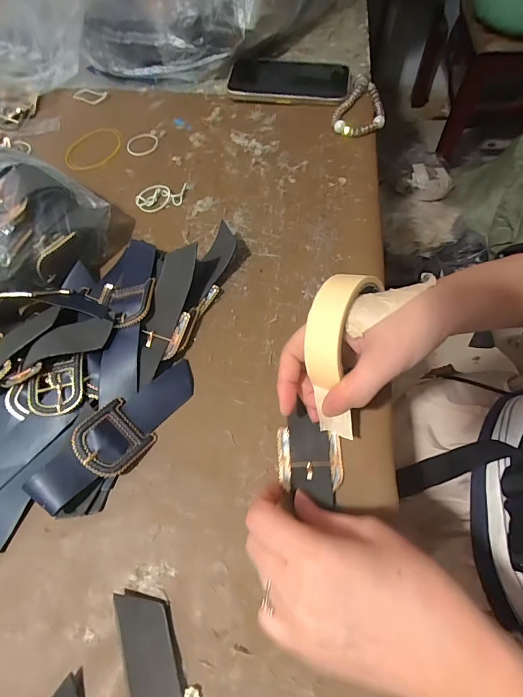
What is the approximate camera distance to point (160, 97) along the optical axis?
52.2 cm

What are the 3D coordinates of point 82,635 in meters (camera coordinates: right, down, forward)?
(-0.118, 0.189, 0.249)

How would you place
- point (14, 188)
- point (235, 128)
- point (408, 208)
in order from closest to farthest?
point (14, 188) < point (235, 128) < point (408, 208)

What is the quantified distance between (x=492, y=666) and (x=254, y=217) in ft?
1.275

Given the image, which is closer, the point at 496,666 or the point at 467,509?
the point at 496,666

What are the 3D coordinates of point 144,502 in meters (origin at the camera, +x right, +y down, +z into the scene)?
(-0.088, 0.116, 0.285)

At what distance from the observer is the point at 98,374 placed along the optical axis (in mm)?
317

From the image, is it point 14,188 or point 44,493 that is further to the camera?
point 14,188

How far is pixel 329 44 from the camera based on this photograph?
0.552 meters

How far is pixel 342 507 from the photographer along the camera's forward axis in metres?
0.275

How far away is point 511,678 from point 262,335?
262mm

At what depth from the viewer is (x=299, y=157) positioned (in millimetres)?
446

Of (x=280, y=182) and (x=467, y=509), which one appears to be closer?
(x=467, y=509)

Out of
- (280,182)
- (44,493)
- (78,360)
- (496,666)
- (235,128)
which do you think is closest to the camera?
(496,666)

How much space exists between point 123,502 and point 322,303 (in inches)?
8.24

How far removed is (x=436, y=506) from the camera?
0.401 m

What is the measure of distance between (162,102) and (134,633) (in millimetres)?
592

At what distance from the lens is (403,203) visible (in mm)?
1220

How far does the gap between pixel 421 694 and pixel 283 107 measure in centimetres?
56.7

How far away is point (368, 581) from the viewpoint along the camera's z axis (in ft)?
0.622

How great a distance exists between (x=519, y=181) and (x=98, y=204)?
1.058 m

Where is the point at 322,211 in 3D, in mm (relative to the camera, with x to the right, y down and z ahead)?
(65, -147, 404)

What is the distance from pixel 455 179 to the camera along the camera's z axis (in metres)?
1.193
